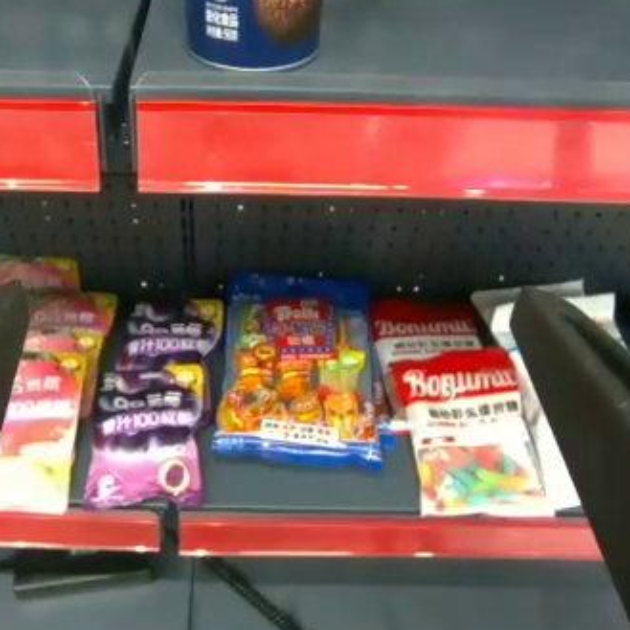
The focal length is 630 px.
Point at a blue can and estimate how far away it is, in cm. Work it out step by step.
Pixel: (251, 16)
Edge pixels: (188, 24), (318, 24)
Size in pixels = 318 - 188 = 130 px
Physical size ≈ 5.9 cm
Distance from the camera = focal length × physical size / size in pixels = 630 × 5.9 / 130 = 28.6 cm
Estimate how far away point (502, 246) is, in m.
0.694
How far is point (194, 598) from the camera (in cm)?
82.3
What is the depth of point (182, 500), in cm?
54.6
